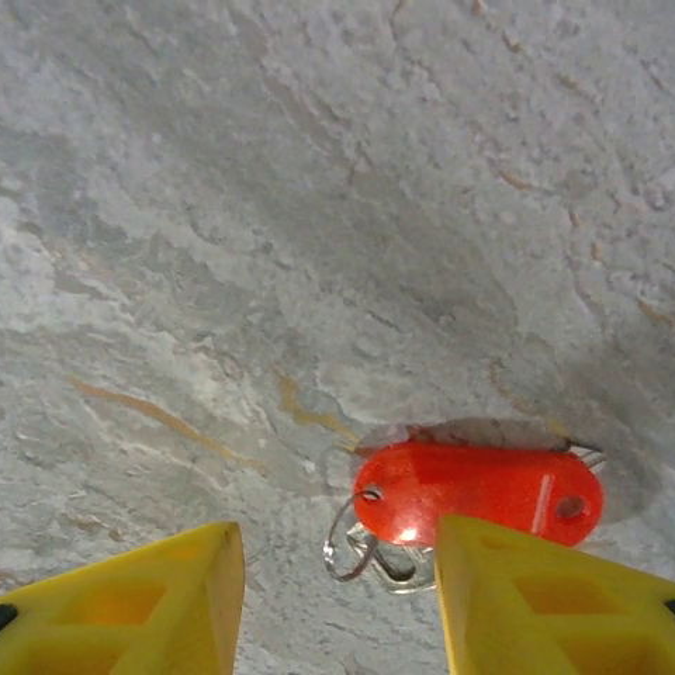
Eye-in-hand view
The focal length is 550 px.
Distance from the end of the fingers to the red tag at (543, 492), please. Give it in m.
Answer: ~0.042 m
